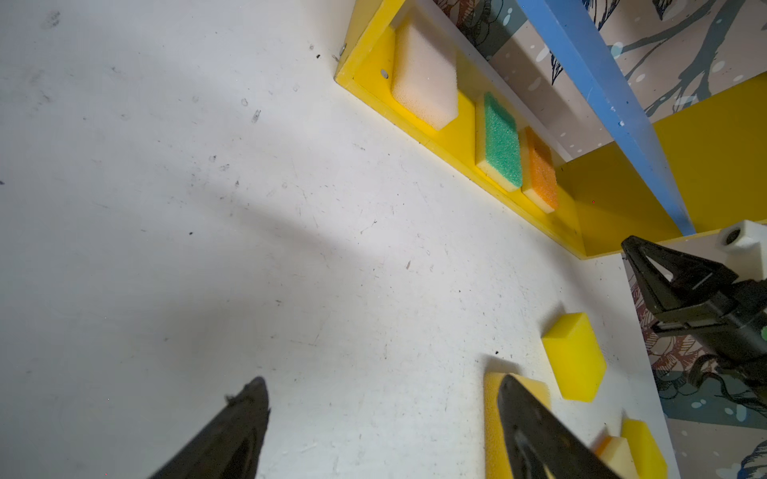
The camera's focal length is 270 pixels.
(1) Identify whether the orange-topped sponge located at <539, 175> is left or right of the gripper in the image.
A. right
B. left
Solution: A
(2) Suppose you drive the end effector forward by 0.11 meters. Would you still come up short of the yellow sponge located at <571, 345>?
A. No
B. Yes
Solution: B
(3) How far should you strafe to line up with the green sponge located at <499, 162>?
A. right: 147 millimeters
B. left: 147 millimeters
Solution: A
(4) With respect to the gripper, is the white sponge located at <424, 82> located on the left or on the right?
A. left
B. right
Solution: B
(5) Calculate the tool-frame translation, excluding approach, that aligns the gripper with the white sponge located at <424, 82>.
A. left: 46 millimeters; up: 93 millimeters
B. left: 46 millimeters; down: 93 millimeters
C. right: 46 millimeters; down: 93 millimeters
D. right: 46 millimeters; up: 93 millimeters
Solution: D
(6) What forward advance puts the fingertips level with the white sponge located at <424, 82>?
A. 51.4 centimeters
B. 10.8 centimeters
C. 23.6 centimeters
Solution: C
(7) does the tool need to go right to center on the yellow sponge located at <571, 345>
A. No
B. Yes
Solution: B
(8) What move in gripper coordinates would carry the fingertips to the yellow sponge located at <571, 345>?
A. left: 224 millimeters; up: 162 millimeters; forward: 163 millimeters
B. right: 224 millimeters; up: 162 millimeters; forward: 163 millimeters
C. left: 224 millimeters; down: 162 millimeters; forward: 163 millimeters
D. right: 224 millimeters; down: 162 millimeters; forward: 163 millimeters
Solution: D
